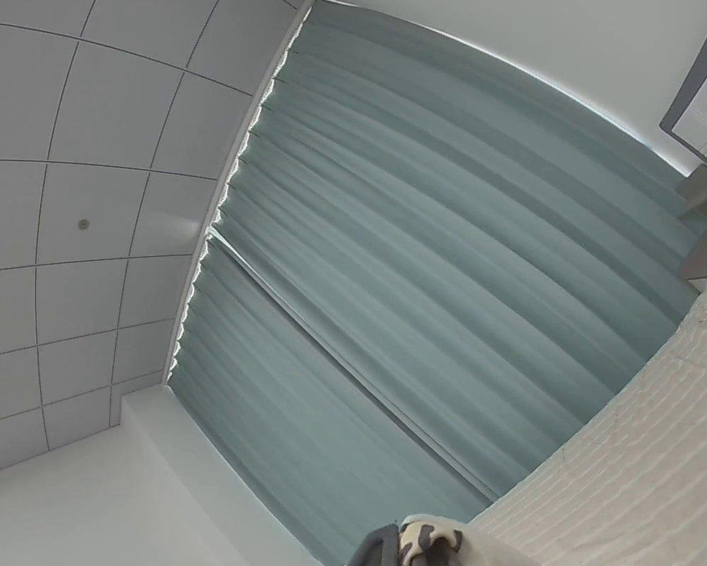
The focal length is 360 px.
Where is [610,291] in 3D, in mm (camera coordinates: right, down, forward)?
(1075, 3, 1311)

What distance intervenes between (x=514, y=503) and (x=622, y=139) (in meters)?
1.543

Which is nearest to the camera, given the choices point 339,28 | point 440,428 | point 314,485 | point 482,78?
point 482,78

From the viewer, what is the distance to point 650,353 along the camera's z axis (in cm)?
121.2

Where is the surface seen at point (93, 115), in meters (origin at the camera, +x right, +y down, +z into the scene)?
(-1.318, -0.879, 1.599)

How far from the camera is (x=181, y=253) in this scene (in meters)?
2.597

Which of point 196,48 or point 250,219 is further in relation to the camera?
point 250,219

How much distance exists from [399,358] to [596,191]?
48.75 inches

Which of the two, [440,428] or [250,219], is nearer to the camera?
[440,428]

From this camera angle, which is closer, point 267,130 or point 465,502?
point 465,502

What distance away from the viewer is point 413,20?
1.672 metres

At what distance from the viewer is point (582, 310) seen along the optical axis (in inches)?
54.22

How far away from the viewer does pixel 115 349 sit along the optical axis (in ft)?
8.371

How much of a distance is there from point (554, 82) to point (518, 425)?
5.125 feet

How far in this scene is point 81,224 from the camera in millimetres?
1871

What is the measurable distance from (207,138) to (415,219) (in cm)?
143.7

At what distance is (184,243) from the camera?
2570 mm

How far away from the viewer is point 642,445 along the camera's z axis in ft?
2.116

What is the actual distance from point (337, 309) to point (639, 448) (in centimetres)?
162.0

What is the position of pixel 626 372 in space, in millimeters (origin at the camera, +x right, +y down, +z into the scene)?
(1167, 349, 1267)

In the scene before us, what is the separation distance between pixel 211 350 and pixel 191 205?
1.100 metres

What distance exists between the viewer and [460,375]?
1.692 m

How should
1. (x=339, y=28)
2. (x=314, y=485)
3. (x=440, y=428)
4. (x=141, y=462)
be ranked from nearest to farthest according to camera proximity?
(x=440, y=428)
(x=339, y=28)
(x=314, y=485)
(x=141, y=462)
